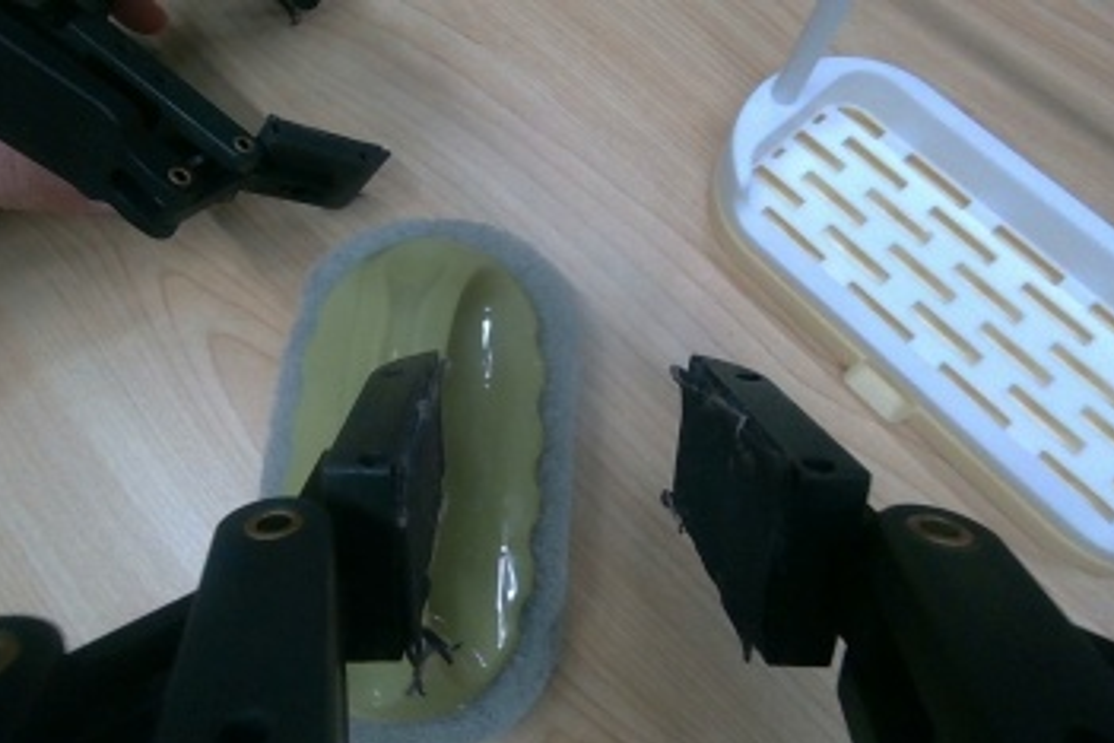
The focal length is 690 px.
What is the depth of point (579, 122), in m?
0.225
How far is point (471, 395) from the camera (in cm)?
16.7
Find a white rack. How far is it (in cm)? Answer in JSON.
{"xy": [966, 300], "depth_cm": 18.9}
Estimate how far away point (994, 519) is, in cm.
18.4
